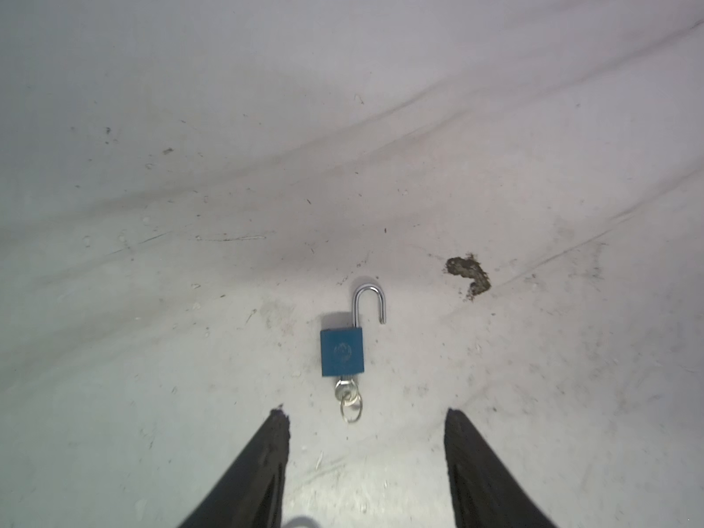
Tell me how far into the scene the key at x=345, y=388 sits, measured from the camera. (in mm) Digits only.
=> 180
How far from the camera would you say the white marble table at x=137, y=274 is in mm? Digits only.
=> 180
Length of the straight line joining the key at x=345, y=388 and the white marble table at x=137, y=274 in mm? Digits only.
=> 136
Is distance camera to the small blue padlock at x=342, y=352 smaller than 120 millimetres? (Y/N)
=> N
